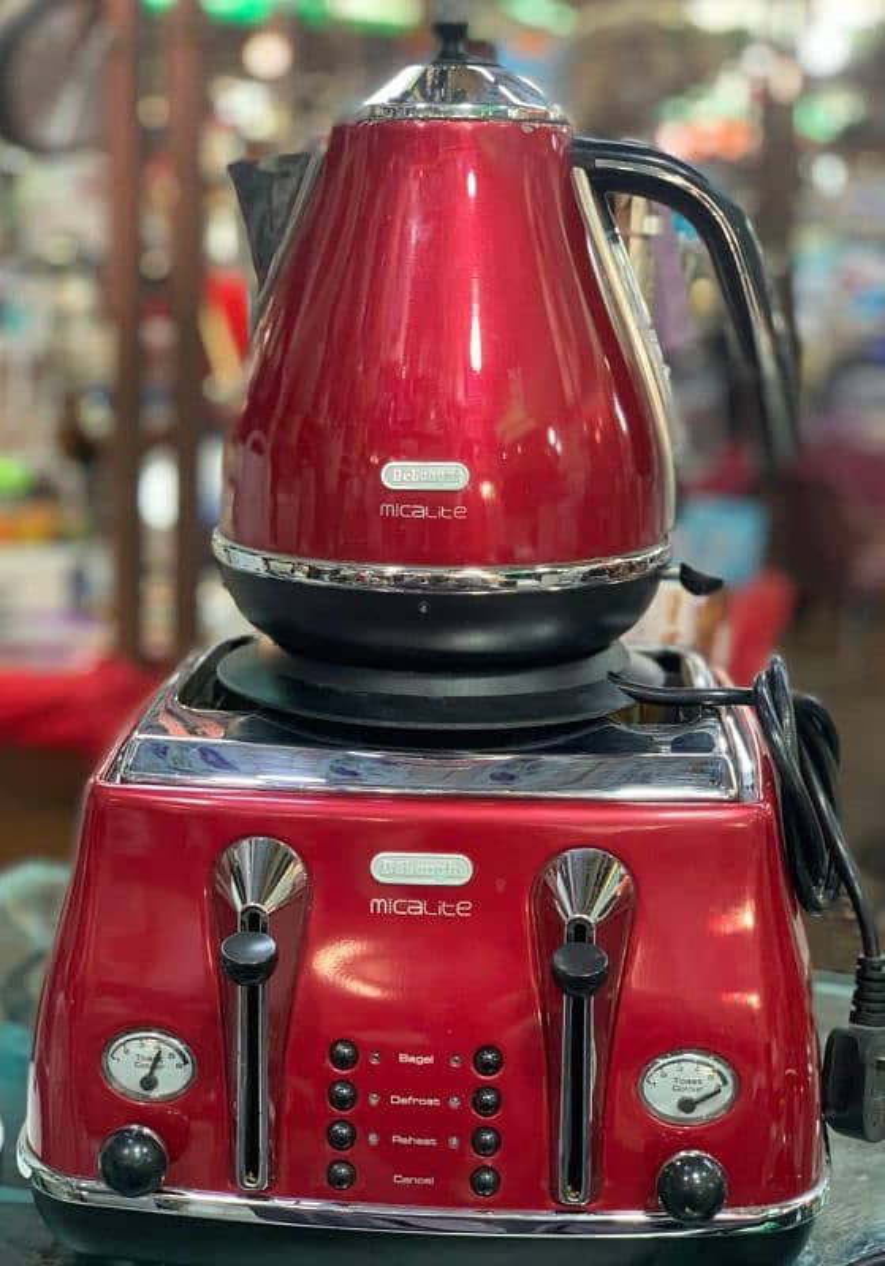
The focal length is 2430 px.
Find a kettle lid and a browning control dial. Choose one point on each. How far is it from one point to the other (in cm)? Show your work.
Kettle lid: pixel (459, 89), depth ≈ 86.8 cm
Browning control dial: pixel (689, 1087), depth ≈ 82.0 cm
Offset in the image plane ≈ 35.6 cm
Depth offset = 86.8 − 82.0 = 4.8 cm
Total distance = √(offset in the image plane² + depth offset²) = √(35.6² + 4.8²) = 35.9 cm
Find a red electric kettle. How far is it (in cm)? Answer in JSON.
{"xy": [463, 382], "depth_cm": 84.6}
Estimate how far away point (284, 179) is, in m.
0.922
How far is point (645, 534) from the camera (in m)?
0.887
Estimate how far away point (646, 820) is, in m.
0.820
